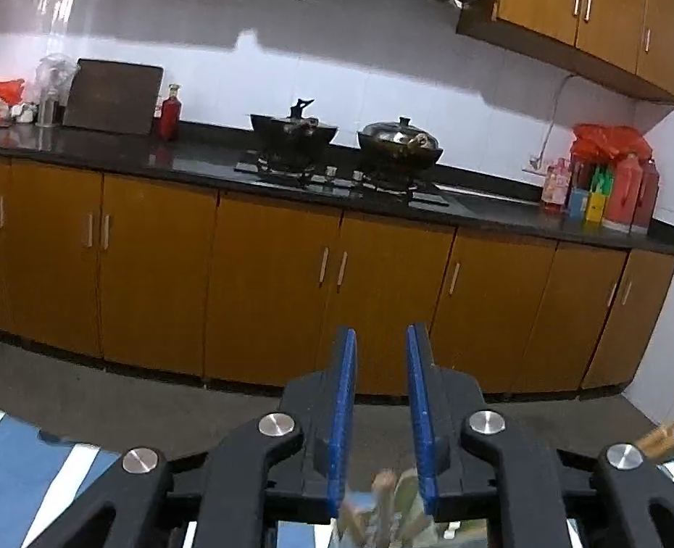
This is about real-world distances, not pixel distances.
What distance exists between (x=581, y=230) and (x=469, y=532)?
158.7 centimetres

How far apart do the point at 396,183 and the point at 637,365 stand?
4.847 feet

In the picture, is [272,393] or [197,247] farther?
[272,393]

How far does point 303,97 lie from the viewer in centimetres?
172.8

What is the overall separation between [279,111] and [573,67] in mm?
1347

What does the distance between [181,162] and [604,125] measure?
200.1 centimetres

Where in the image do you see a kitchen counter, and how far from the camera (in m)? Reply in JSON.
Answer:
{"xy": [209, 168], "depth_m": 1.340}

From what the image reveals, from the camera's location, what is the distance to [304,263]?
138.8 centimetres

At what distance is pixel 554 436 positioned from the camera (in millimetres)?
1537

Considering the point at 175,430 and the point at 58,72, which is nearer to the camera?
the point at 175,430

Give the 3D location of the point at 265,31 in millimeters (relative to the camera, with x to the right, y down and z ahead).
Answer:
(-311, -971, 1615)

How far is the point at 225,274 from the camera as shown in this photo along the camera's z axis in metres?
1.369

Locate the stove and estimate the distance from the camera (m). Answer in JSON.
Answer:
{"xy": [330, 182], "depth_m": 1.428}

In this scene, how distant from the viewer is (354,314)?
4.832 feet

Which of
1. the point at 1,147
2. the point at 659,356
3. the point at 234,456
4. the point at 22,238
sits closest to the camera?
the point at 234,456

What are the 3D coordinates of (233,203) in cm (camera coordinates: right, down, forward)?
(-31.0, -20.4, 129.3)

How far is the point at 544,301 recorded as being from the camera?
1556 mm

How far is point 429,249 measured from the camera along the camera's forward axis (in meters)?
1.422

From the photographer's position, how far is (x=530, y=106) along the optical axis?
1.845 metres
